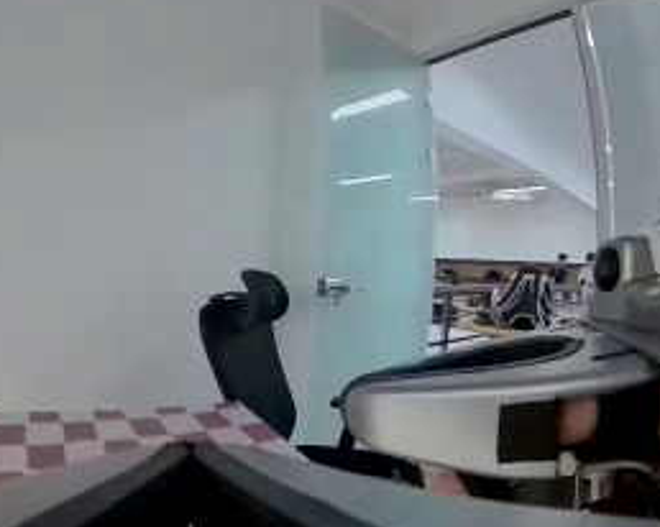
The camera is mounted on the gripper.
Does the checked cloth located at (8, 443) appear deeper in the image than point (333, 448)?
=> No.
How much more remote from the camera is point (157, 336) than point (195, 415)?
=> 53.1 centimeters.
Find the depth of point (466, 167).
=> 358.2 centimeters.
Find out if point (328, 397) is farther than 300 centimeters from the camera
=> No.
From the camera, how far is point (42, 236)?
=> 101.5 centimeters.
